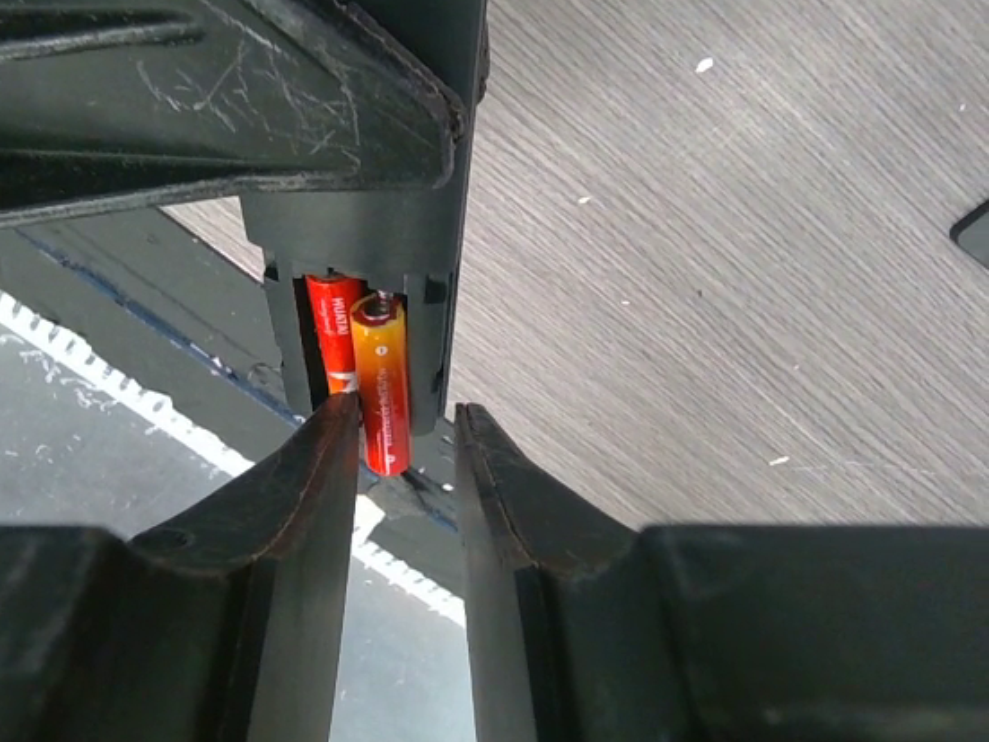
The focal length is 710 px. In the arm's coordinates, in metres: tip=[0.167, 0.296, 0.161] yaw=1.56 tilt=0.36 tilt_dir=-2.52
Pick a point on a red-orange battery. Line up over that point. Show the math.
Red-orange battery: at (332, 297)
Going straight down, the gripper lands at: (404, 409)
Offset right in the picture ≈ -0.011 m
Offset up in the picture ≈ 0.031 m
Picture right, in the arm's axes = (cos(yaw), sin(yaw)) = (cos(1.56), sin(1.56)) = (0.011, 1.000)
Picture up, in the arm's axes = (-sin(yaw), cos(yaw)) = (-1.000, 0.011)
Move = offset right × picture right + offset up × picture up = -0.011 × (0.011, 1.000) + 0.031 × (-1.000, 0.011) = (-0.031, -0.011) m
New position = tip + move = (0.167, 0.296) + (-0.031, -0.011) = (0.136, 0.285) m
Distance to move = √((-0.031)² + (-0.011)²) = 0.033 m
Lined up already (within 0.02 m)? 0.033 ≥ 0.02, so no
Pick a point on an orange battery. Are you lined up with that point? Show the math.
Orange battery: at (376, 317)
Going straight down, the gripper lands at: (404, 409)
Offset right in the picture ≈ -0.003 m
Offset up in the picture ≈ 0.027 m
Picture right, in the arm's axes = (cos(yaw), sin(yaw)) = (cos(1.56), sin(1.56)) = (0.011, 1.000)
Picture up, in the arm's axes = (-sin(yaw), cos(yaw)) = (-1.000, 0.011)
Move = offset right × picture right + offset up × picture up = -0.003 × (0.011, 1.000) + 0.027 × (-1.000, 0.011) = (-0.027, -0.003) m
New position = tip + move = (0.167, 0.296) + (-0.027, -0.003) = (0.140, 0.293) m
Distance to move = √((-0.027)² + (-0.003)²) = 0.027 m
Lined up (within 0.02 m)? 0.027 ≥ 0.02, so no
